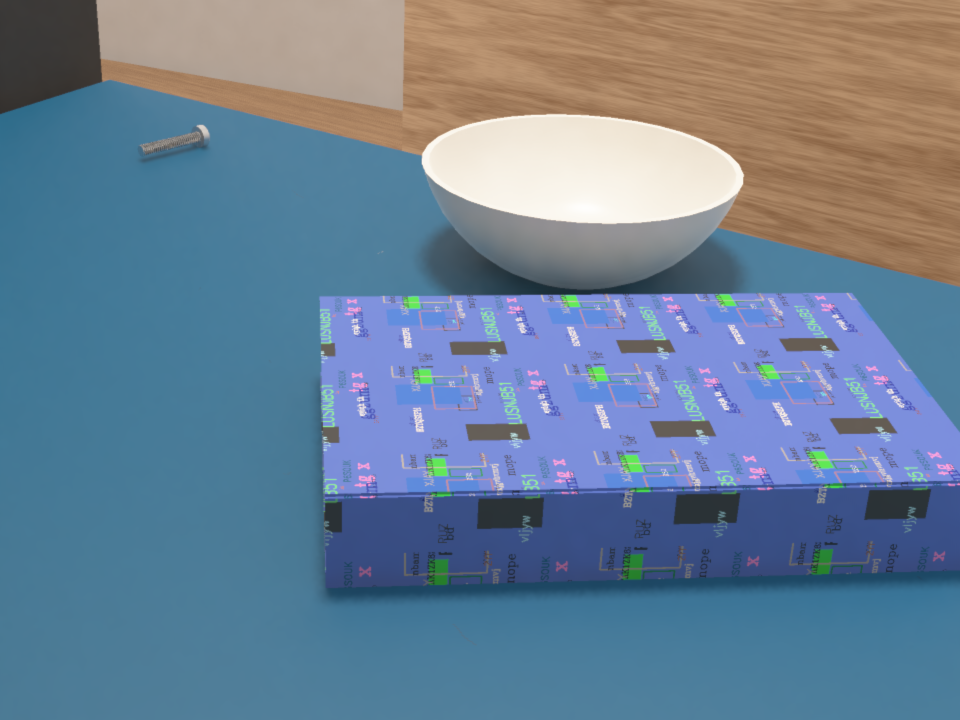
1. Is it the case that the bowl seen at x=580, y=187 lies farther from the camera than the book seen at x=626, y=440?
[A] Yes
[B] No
[A] Yes
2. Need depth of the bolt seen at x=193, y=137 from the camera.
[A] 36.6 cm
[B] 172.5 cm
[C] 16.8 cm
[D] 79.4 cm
[D] 79.4 cm
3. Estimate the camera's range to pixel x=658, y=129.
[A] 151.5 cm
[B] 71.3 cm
[B] 71.3 cm
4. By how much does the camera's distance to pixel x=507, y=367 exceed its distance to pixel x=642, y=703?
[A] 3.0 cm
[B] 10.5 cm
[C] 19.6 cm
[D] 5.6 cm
[B] 10.5 cm
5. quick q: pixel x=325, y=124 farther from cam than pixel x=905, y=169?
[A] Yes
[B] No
[A] Yes
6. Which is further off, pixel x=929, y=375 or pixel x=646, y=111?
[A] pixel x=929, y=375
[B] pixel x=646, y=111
[B] pixel x=646, y=111
